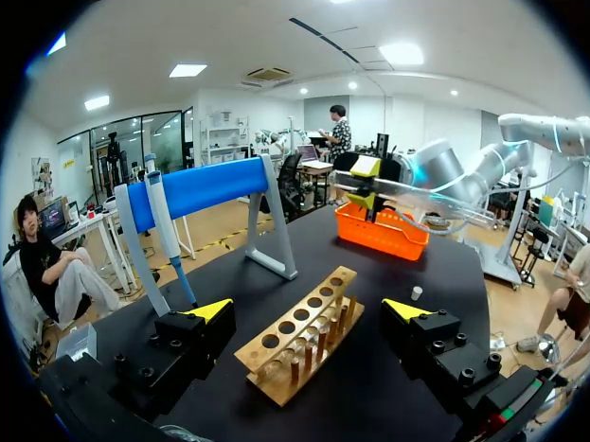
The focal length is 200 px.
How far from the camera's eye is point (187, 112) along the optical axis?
4.39 metres

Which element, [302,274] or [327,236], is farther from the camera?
[327,236]

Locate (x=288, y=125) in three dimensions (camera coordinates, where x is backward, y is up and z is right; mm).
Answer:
(-5657, 2924, -231)

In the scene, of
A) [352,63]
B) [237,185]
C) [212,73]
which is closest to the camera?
[237,185]

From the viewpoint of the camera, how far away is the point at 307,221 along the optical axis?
75.8 centimetres

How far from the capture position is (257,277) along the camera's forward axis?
458 mm

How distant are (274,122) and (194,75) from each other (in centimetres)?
287.3

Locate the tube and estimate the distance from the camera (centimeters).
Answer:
[410,193], 18.6 centimeters

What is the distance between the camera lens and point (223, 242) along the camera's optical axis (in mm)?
2166

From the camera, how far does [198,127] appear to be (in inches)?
156.80

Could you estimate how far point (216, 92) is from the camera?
151.15 inches

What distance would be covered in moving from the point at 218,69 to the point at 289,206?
3.24 m

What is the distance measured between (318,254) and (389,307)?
469 millimetres

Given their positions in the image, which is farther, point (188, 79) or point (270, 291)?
point (188, 79)

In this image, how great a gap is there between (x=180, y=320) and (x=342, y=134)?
3.00 meters

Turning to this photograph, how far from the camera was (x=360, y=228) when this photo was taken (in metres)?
0.57

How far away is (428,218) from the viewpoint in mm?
2081

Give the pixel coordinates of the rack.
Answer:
(296, 345)

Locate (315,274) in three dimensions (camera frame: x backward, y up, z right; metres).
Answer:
(-0.464, -0.128, 0.049)
